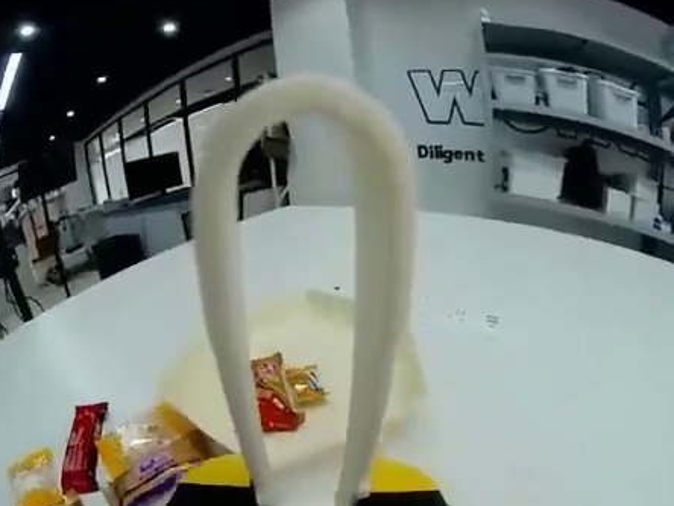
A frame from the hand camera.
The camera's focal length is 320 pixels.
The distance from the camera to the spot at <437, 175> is 2.40 meters.
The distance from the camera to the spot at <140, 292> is 0.48 meters.
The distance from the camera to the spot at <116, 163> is 4.45 meters.
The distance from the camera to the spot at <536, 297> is 0.38 meters.
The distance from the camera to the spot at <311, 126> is 2.40 meters.
